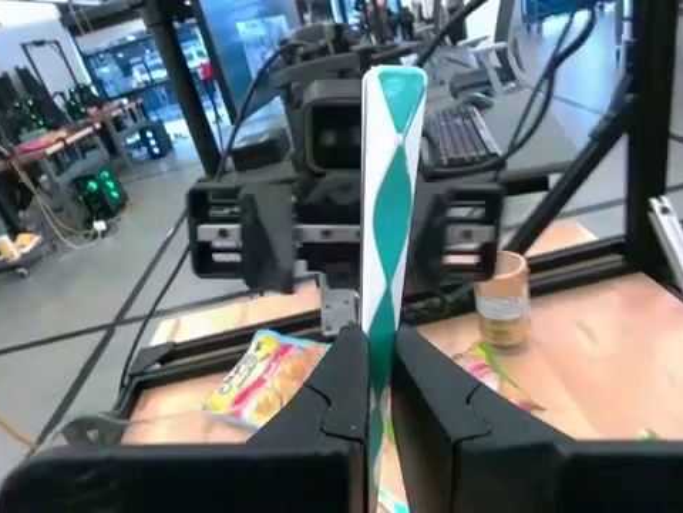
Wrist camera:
1. Estimate the distance between the camera and pixel (443,332). [cm] Just the number.
60.8
2. How much distance separates the camera from pixel (413,133)? [cm] Just the number.
8.8
3. Measure how much further back pixel (660,100) is relative to pixel (376,86). [cm] Just the number.
42.9
4. From where the camera is, is pixel (100,148) the more distant one compared to pixel (633,208)? Write 1 for yes and 0 for no.
1
5. Give me the depth of pixel (342,262). [cm] Just the number.
28.8
6. From pixel (443,332), how far is pixel (413,133)? [cm] Just the number.
54.7
7. How far off is pixel (633,208) from pixel (100,148)? [cm] Just the number.
531.7
